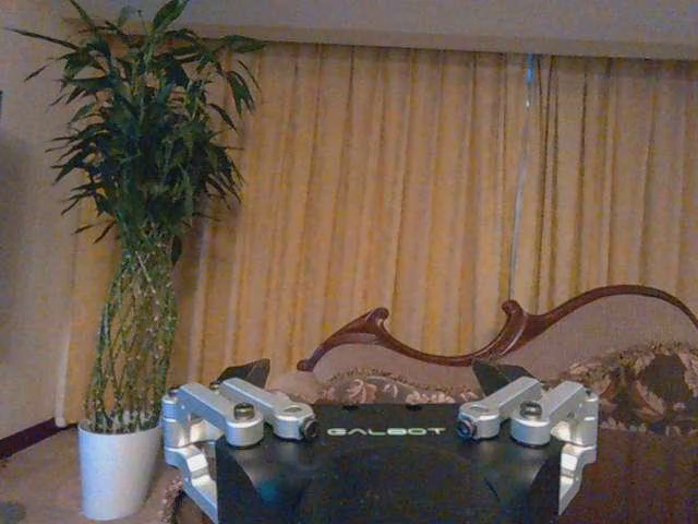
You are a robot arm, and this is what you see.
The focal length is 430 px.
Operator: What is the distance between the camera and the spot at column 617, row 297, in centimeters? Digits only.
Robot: 179.1
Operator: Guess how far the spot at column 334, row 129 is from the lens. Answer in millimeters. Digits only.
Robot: 2425
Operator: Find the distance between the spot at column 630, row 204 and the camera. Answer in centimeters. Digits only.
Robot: 232.8
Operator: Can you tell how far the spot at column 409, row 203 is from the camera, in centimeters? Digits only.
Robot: 238.1
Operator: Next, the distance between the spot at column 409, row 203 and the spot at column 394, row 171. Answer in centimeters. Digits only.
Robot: 19.7
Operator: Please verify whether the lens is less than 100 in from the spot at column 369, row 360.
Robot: yes
